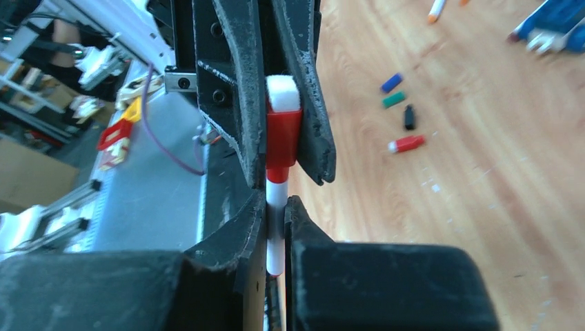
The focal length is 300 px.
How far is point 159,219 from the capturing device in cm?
56.6

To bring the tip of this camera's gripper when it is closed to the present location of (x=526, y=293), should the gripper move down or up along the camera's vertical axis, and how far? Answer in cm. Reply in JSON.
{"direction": "down", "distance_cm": 8.9}

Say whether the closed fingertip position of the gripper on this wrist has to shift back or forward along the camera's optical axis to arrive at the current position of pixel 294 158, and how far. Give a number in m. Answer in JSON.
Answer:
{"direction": "back", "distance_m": 0.042}

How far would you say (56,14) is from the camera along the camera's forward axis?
66.9cm

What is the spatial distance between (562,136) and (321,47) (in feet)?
1.254

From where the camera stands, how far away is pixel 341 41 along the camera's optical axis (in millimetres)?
520

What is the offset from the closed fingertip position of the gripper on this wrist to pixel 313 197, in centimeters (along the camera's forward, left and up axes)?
(25.1, -3.8, -2.8)

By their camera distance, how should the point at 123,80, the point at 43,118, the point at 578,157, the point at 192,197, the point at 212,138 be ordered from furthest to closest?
1. the point at 43,118
2. the point at 123,80
3. the point at 212,138
4. the point at 192,197
5. the point at 578,157

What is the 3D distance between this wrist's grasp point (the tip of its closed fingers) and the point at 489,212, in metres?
0.240

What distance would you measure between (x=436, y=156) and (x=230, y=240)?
0.312m

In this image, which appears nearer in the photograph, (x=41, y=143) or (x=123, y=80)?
(x=123, y=80)

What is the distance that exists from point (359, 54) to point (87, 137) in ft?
12.808

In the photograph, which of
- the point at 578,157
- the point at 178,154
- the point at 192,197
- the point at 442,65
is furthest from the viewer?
the point at 178,154

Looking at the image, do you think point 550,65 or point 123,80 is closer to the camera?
point 550,65

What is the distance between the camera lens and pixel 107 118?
10.347 feet

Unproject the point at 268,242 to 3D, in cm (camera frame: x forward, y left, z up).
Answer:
(12.7, 0.9, -3.4)

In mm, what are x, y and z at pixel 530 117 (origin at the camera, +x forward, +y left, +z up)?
(301, -248, 48)

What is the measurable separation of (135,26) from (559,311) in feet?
2.697

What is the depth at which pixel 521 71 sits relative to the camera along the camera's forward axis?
327 mm

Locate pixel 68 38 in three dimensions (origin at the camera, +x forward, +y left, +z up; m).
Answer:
(1.221, 0.921, 0.524)

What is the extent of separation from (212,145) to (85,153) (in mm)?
3415

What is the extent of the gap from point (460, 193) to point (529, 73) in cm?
15.6

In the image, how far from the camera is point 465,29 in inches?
15.45

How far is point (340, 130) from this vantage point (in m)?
0.430

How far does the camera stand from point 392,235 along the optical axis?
32.2 centimetres

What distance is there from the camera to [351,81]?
46.2 centimetres

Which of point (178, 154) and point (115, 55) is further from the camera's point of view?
point (115, 55)
